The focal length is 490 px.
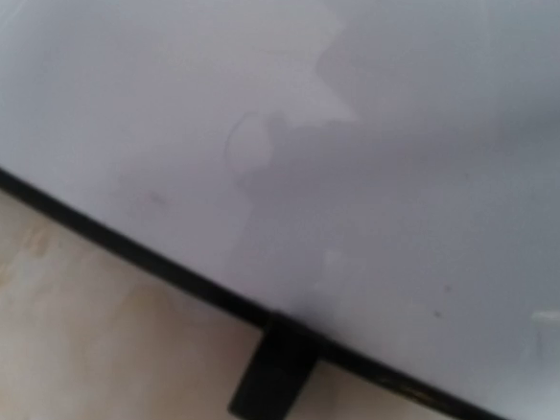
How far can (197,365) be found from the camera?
129 mm

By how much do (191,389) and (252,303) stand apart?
0.039 metres

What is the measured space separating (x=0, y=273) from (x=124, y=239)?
55 millimetres

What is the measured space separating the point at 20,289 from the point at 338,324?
0.093m

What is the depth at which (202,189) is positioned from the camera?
0.331 feet

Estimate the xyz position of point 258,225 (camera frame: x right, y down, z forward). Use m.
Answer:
(-0.004, 0.003, 0.101)

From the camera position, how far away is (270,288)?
0.340 ft

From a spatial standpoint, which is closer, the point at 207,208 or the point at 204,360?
the point at 207,208

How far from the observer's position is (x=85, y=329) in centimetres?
13.0

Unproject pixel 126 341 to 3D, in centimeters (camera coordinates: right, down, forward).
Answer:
(-4.2, 3.7, 12.9)

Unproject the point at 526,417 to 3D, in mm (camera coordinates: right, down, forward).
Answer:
(57, 48, 101)

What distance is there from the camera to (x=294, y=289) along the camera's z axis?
4.04 inches

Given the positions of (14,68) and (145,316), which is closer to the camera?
(14,68)

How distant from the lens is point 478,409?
10.3 centimetres

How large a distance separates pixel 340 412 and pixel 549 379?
0.055 m

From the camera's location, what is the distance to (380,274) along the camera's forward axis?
98 millimetres

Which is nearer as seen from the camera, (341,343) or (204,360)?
(341,343)

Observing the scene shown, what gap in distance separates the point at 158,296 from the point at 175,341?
0.044 feet

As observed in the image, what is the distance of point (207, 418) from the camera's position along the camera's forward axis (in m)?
0.124

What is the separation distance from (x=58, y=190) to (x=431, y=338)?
0.090 meters

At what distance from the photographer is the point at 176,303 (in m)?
0.134
